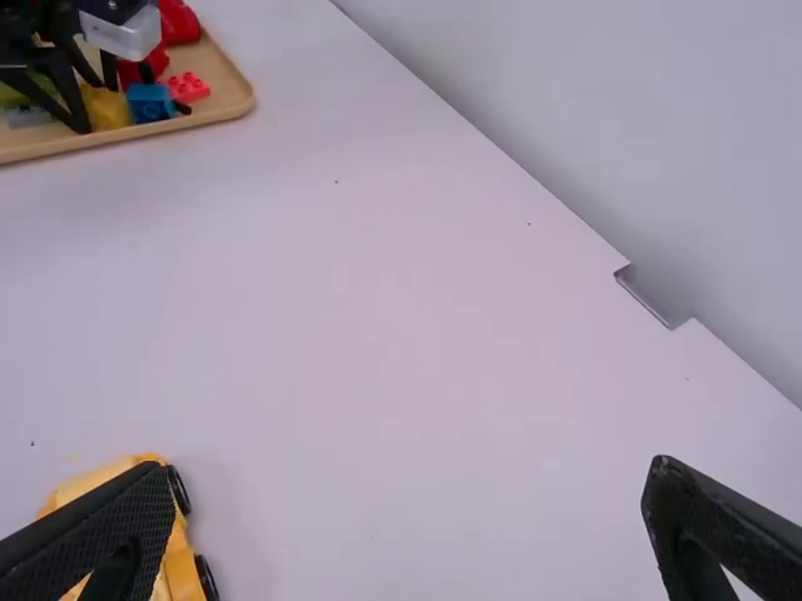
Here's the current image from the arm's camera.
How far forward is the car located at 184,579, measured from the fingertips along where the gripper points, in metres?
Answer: approx. 0.065 metres
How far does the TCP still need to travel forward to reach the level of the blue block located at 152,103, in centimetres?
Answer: approx. 38.3 centimetres
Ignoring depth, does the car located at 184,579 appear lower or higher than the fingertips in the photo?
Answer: lower
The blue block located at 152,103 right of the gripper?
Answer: no
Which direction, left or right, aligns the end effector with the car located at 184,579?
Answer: left
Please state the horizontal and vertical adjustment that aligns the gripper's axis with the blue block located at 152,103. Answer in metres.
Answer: left 0.218 metres, up 0.047 metres
